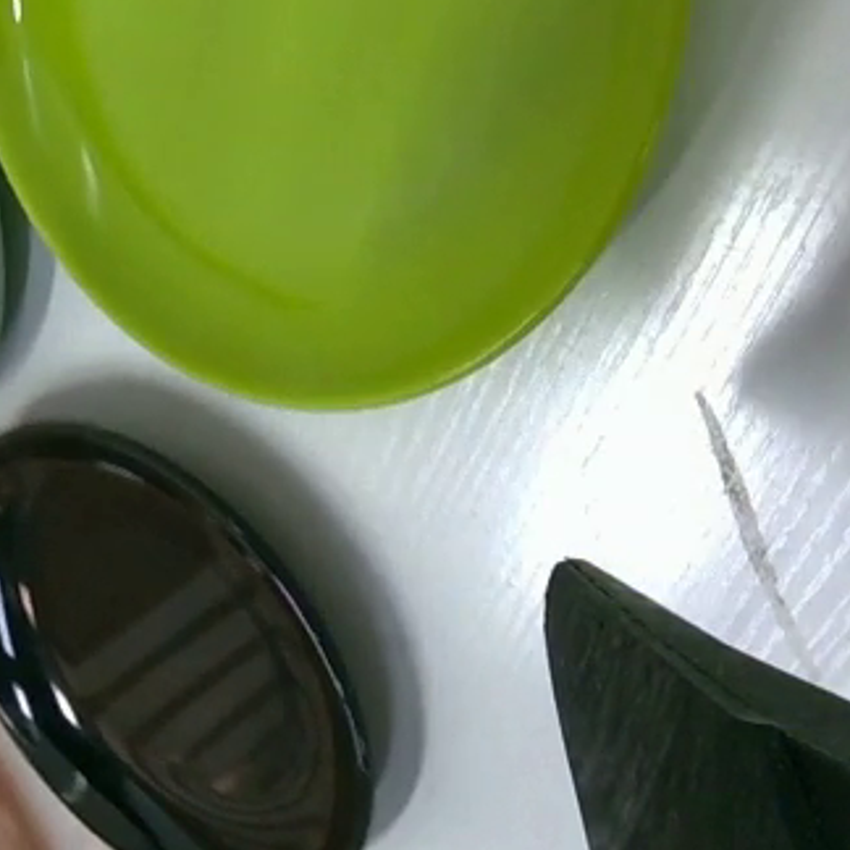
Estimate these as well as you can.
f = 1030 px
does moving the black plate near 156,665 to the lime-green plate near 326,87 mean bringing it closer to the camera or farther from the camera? Closer
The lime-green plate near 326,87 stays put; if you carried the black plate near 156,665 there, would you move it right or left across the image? Right
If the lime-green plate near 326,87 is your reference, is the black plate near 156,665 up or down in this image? Down
